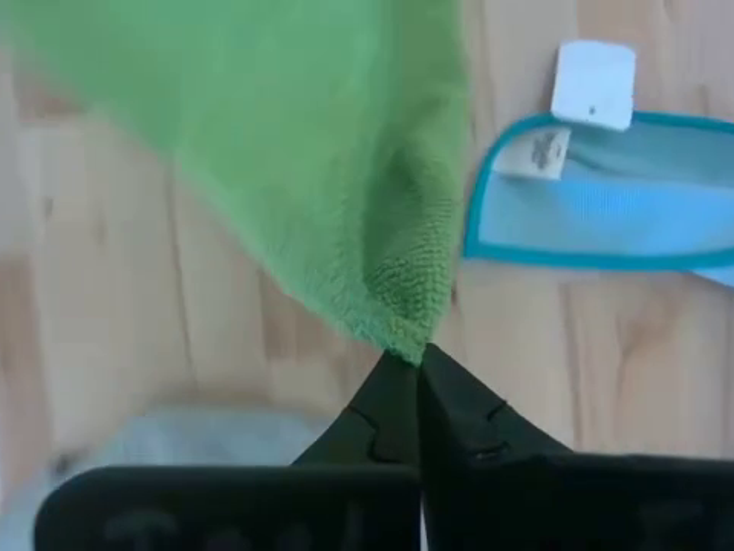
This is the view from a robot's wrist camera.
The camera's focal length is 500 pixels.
(1) What distance is the surface at (259,358) from the camera at (cm)? Round it. Don't use digits.
Solution: twenty-seven centimetres
(2) Camera distance of the surface at (684,210) (cm)? Round it. Don't use digits.
Solution: twenty-two centimetres
(3) Which has the larger depth value, the surface at (595,141) or the surface at (172,222)?
Solution: the surface at (172,222)
